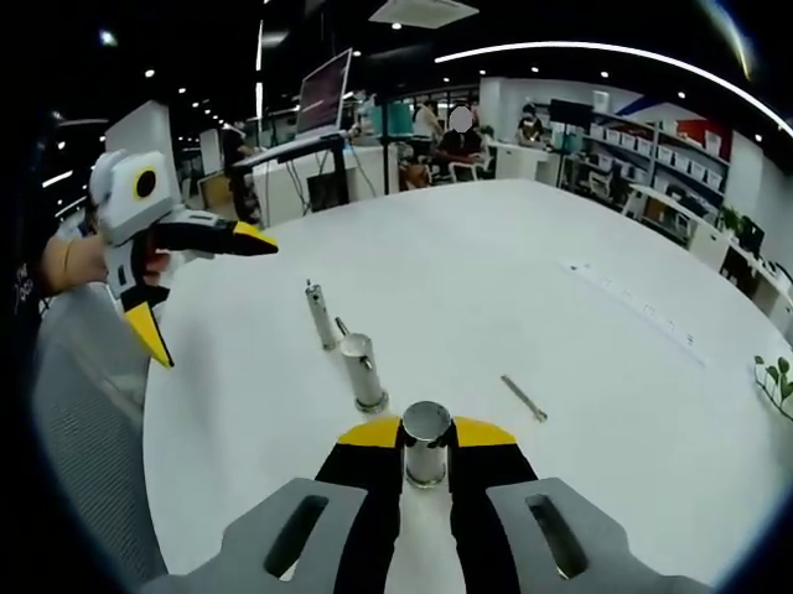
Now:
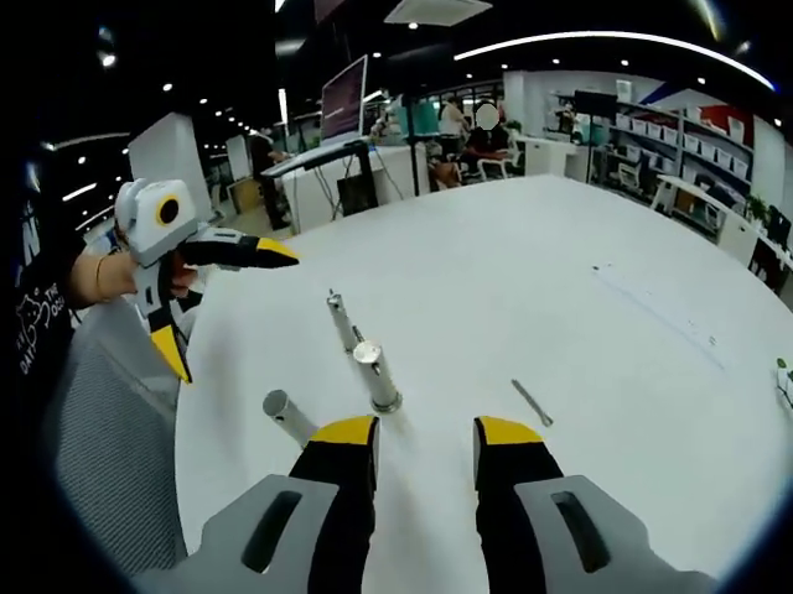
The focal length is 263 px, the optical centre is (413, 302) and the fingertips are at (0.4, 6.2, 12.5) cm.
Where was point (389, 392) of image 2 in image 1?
[375, 391]
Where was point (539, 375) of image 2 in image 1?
[526, 370]
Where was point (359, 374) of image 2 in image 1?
[343, 370]
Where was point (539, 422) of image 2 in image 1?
[530, 417]
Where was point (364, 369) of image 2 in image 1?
[350, 364]
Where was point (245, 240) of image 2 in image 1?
[222, 224]
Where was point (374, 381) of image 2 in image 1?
[360, 379]
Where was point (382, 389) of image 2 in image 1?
[367, 387]
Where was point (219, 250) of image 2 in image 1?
[194, 234]
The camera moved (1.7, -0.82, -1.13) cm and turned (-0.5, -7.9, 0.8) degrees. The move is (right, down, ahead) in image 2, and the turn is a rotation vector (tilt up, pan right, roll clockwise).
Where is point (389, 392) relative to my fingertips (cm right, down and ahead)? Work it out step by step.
In image 1: (375, 391)
Lens distortion: small
Corrected for the turn = (375, 391) rotated by (0.5, 7.9, -0.8) degrees = (413, 388)
Parallax in x = 413 - 389 = 24 px
Pixels from centre = 413 - 413 = 0 px
Depth = (focal length × move right - pixels from centre × move ahead) / parallax = (263 × 1.7 - 0 × (-1.13)) / 24 = (447.1 - 0) / 24 = 447.1 / 24 = 18.6 cm
Right of the camera ≈ -1.8 cm
Down from the camera ≈ 6.8 cm
Offset = (right, down, depth) - fingertips = (-1.8, 6.8, 18.6) - (0.4, 6.2, 12.5) = (-2.2, 0.6, 6.1) cm
Between the fingers? no
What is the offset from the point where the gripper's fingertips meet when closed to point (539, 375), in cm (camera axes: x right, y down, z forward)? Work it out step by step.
In image 1: (526, 370)
Lens distortion: too large to triangulate
Estimated depth ≈ 20.3 cm
Right of the camera ≈ 10.9 cm
Down from the camera ≈ 6.4 cm
Offset = (right, down, depth) - fingertips = (10.9, 6.4, 20.3) - (0.4, 6.2, 12.5) = (10.5, 0.2, 7.8) cm
Between the fingers? no
